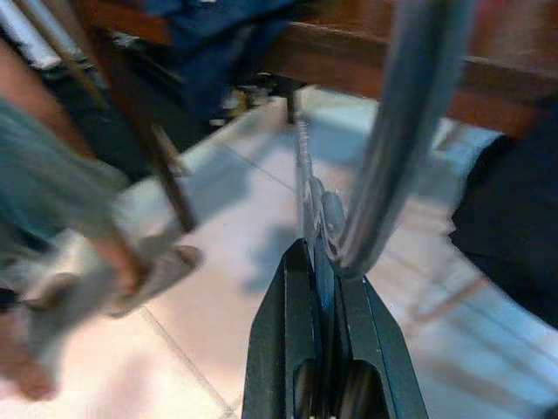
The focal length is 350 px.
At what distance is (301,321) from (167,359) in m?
0.803

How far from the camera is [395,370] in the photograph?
2.58 inches

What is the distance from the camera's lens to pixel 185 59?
0.405m

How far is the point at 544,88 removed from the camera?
26.8cm

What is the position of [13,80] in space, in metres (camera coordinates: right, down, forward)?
(-0.390, -0.181, 0.503)

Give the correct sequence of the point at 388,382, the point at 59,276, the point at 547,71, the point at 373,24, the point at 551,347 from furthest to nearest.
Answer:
the point at 59,276 → the point at 551,347 → the point at 373,24 → the point at 547,71 → the point at 388,382

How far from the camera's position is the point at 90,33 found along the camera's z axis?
573 millimetres

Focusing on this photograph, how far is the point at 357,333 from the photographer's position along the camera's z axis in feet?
0.229

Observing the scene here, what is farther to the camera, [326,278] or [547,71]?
[547,71]

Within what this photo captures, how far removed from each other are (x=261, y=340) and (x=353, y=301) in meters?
0.021

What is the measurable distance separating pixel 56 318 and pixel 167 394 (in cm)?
34.9

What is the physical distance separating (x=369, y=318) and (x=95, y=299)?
3.137ft

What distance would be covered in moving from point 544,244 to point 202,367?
68.2 cm

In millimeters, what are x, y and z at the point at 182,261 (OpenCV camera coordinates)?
(-249, 142, 880)

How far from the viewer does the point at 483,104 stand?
0.306m

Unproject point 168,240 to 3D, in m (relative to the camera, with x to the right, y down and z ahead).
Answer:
(-0.312, 0.098, 0.965)

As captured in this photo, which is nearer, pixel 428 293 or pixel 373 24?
pixel 373 24

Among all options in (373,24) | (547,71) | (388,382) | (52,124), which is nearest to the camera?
(388,382)

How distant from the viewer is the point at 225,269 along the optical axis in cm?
89.0

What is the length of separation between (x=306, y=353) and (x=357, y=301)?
1.7cm

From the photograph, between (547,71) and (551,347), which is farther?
(551,347)

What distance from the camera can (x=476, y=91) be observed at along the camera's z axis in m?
0.301

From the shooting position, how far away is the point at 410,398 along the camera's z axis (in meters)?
0.062
